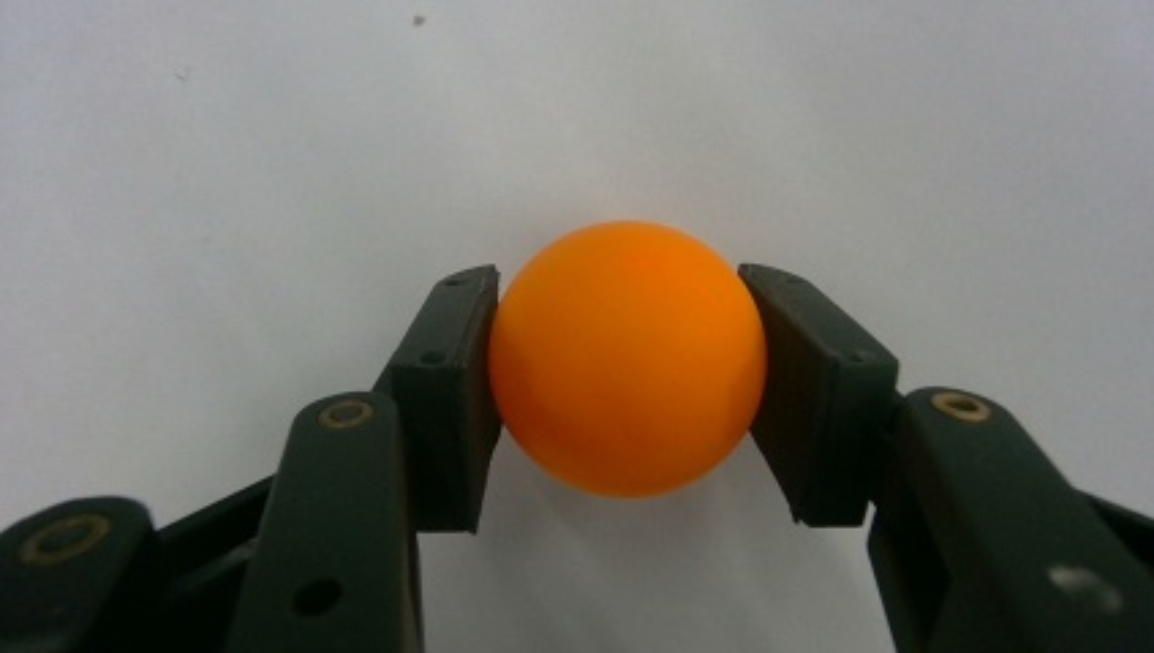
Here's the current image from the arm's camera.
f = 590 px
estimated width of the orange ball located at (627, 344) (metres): 0.040
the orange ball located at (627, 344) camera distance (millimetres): 80
